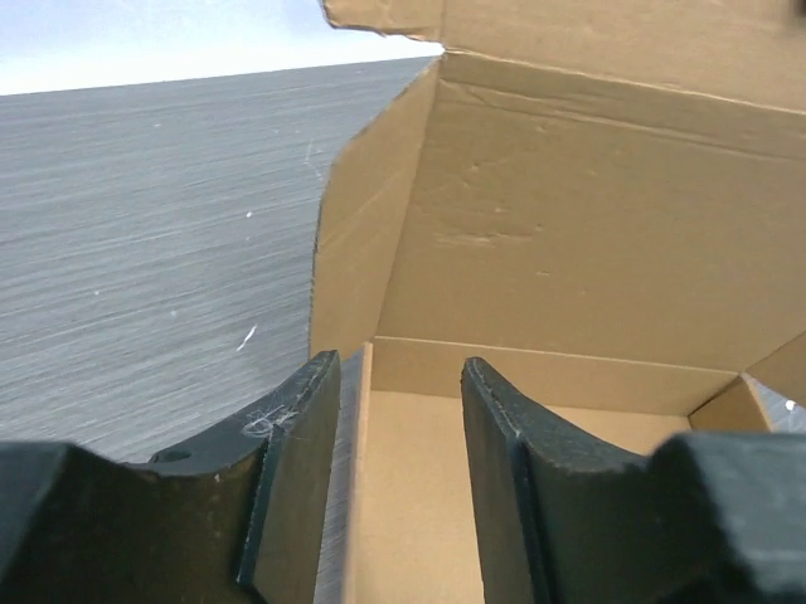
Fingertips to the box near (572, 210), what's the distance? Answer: The box near (572, 210) is 11.1 centimetres away.
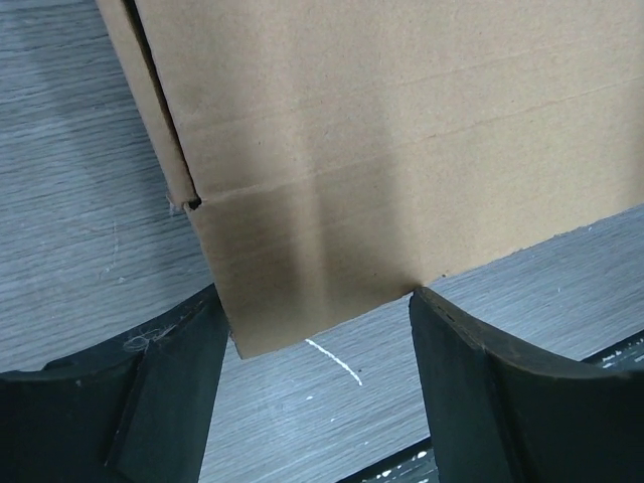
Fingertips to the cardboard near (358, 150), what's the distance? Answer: The cardboard near (358, 150) is 5.6 centimetres away.
